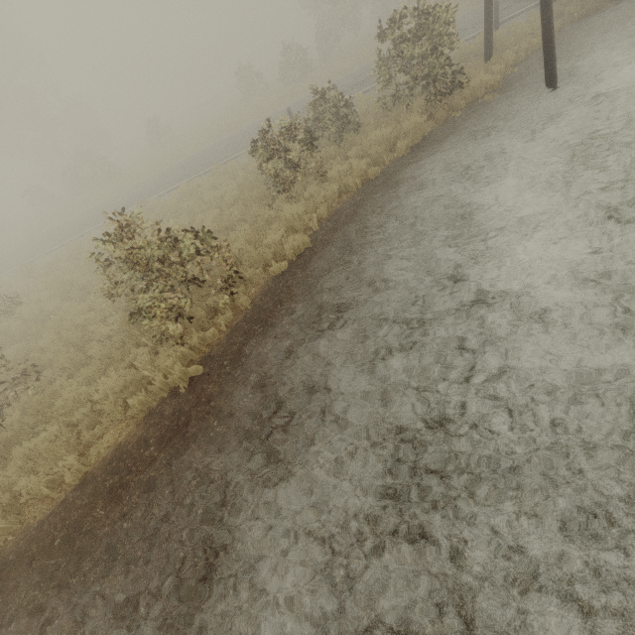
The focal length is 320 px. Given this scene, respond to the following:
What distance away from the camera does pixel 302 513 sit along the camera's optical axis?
377 cm

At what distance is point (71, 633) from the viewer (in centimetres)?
380

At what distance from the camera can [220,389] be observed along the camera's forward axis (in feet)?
18.5

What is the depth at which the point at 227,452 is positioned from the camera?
185 inches

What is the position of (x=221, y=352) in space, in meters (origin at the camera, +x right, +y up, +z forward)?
(-1.91, -0.70, 6.34)

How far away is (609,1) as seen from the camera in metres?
11.7

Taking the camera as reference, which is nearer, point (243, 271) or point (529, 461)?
point (529, 461)

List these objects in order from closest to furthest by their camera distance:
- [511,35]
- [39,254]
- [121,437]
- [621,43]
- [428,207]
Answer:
[121,437]
[428,207]
[621,43]
[511,35]
[39,254]

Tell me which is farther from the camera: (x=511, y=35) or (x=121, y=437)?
(x=511, y=35)

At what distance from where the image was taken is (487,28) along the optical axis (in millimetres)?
10844

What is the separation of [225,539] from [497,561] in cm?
298

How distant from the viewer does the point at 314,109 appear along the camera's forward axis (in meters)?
10.4

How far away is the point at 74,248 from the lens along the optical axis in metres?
15.9

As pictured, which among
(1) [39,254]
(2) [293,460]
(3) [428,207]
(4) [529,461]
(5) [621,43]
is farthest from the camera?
(1) [39,254]

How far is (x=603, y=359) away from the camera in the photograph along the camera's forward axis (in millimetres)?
3748

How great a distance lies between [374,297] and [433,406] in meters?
2.37

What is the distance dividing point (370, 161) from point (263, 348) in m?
6.95

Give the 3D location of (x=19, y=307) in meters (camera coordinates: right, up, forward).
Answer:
(-11.25, 0.39, 11.98)

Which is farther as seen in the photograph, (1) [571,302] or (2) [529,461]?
(1) [571,302]

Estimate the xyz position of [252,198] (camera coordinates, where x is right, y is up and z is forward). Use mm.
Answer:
(-2247, 4099, 10977)

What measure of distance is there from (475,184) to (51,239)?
2469 centimetres
